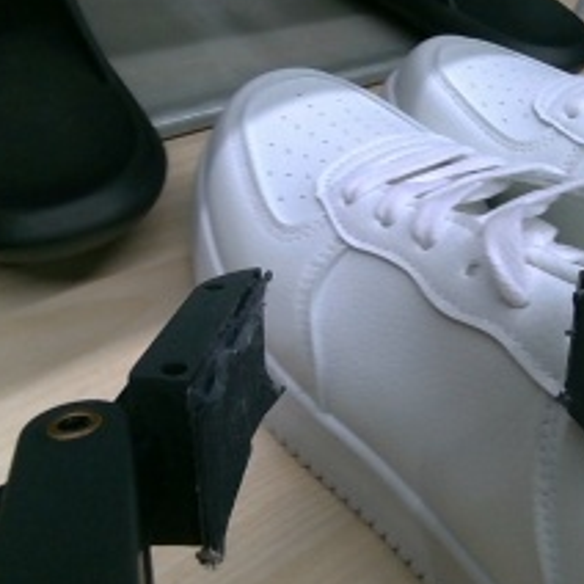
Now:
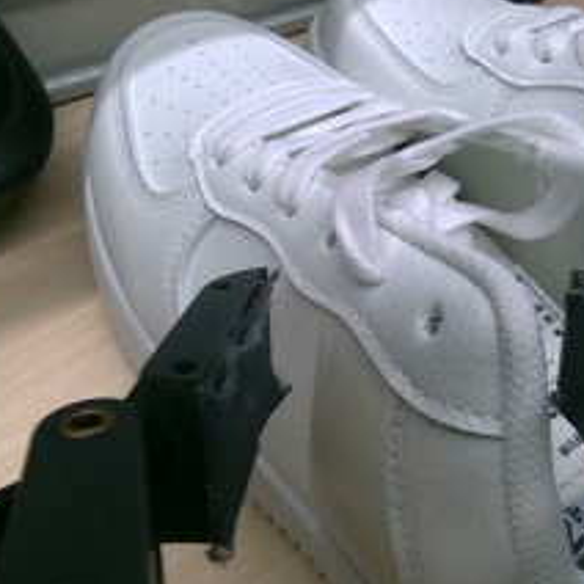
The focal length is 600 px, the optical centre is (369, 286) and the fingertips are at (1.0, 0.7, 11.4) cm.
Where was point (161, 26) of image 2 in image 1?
[269, 80]
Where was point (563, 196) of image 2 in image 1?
out of view
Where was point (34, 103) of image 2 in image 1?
[151, 141]
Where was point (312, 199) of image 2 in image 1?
[447, 235]
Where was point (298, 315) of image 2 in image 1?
[435, 331]
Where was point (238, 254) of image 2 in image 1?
[370, 281]
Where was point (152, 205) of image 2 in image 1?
[281, 236]
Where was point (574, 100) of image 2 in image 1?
out of view
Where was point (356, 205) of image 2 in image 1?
[507, 240]
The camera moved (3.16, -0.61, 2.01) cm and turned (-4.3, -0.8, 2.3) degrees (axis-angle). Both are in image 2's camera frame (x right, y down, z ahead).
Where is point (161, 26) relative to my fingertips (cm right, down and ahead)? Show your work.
In image 1: (269, 80)
Lens distortion: small
Corrected for the turn = (269, 80) rotated by (4.3, 0.8, -2.3) degrees = (265, 33)
Parallax in x = 265 - 161 = 104 px
Pixels from centre = 265 - 369 = -104 px
Depth = (focal length * move right - pixels from centre * move ahead) / parallax = (600 * 3.16 - (-104) * 2.01) / 104 = (1896 - (-209.04)) / 104 = 2105.04 / 104 = 20.2 cm
Right of the camera = (x - centre x) * depth / focal length = (161 - 369) * 20.2 / 600 = -7.0 cm
Down from the camera = (y - centre y) * depth / focal length = (26 - 286) * 20.2 / 600 = -8.8 cm
From the fingertips = (right, down, depth) - fingertips = (-7.0, -8.8, 20.2) - (1.0, 0.7, 11.4) = (-8.0, -9.5, 8.8) cm
Between the fingers? no
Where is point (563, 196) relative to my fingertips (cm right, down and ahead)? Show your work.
In image 1: out of view, so can't triangulate
Depth by eye: about 12.8 cm
Right of the camera = (x - centre x) * depth / focal length = (563 - 369) * 12.8 / 600 = 4.1 cm
Down from the camera = (y - centre y) * depth / focal length = (196 - 286) * 12.8 / 600 = -1.9 cm
From the fingertips = (right, down, depth) - fingertips = (4.1, -1.9, 12.8) - (1.0, 0.7, 11.4) = (3.1, -2.6, 1.4) cm
Between the fingers? no
